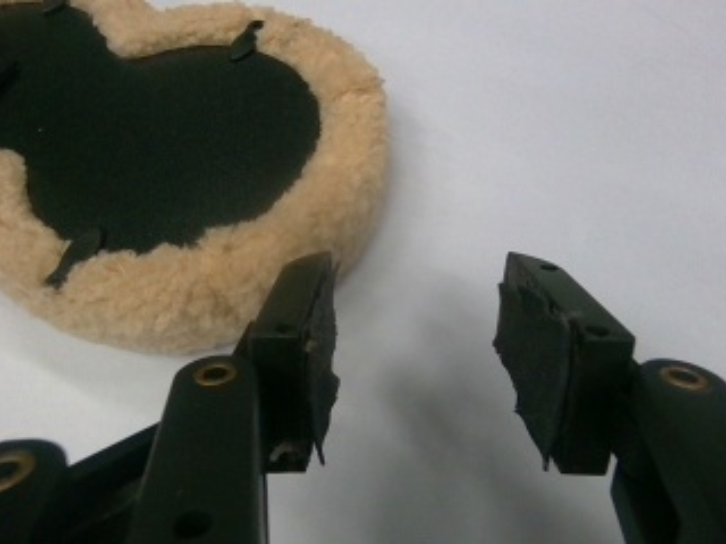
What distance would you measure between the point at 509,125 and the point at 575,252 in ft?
0.191

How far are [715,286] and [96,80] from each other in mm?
210

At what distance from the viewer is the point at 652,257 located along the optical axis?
151 mm

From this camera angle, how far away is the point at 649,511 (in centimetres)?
6.2

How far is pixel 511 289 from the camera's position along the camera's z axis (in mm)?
97

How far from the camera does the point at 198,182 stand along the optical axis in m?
0.141

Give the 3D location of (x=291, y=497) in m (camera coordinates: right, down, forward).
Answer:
(-0.018, 0.056, 0.122)

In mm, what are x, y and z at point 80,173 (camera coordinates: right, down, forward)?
(-84, -29, 146)

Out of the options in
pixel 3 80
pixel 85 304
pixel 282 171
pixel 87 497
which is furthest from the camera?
pixel 3 80

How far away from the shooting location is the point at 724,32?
20.4 centimetres

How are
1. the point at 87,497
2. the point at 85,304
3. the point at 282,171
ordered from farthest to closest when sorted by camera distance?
the point at 282,171
the point at 85,304
the point at 87,497

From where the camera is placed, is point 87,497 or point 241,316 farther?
point 241,316

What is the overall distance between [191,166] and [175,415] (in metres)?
0.099

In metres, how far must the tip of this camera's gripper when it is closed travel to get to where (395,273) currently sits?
0.041

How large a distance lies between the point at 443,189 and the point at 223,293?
0.085 metres

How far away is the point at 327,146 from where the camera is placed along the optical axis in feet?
0.464

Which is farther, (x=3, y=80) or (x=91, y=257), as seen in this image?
(x=3, y=80)

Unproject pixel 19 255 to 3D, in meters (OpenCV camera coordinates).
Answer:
(-0.089, -0.004, 0.128)

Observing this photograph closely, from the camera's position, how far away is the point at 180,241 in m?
0.130

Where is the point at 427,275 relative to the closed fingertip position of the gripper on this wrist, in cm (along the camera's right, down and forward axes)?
(1.0, -0.5, 3.9)

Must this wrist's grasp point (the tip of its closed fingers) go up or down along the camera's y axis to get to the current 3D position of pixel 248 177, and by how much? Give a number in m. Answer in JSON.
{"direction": "up", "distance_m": 0.033}

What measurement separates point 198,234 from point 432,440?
3.20 inches

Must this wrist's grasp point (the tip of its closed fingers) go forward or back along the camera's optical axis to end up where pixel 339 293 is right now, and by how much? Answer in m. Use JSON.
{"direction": "forward", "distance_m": 0.038}

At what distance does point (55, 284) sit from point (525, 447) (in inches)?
4.93

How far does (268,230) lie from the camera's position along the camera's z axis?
0.127 meters

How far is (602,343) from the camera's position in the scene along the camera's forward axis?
6.9cm

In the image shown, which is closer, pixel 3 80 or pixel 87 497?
pixel 87 497
